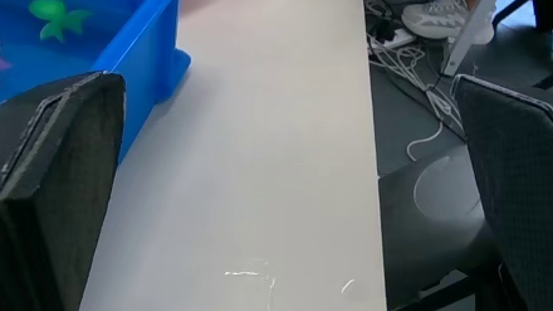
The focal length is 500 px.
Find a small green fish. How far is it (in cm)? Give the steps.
Pixel: (50, 9)
Opposite edges: (56, 37), (61, 1)
Size in the image = sqrt((61 - 56)^2 + (37 - 1)^2) = 36 px
Actual size ≈ 2.2 cm
Depth = focal length * actual size / size in the image = 500 * 2.2 / 36 = 30.6 cm
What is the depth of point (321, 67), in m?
0.345
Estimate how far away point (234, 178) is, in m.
0.266
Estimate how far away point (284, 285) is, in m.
0.231
